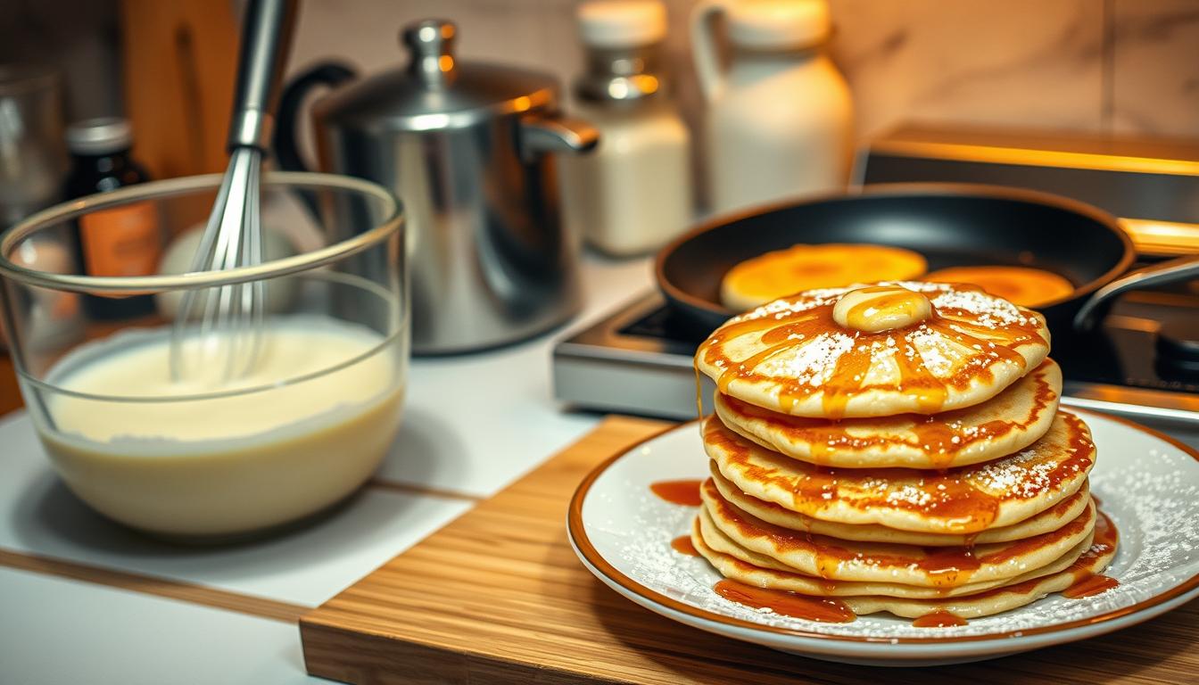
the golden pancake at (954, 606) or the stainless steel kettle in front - the golden pancake
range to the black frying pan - 99.7 cm
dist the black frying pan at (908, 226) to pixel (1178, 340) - 20.7 cm
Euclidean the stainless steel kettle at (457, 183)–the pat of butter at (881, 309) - 32.8 cm
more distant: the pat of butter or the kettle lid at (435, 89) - the kettle lid
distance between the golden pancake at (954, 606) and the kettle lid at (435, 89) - 41.9 cm
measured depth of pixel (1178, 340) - 82.1 cm
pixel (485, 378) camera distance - 96.1 cm
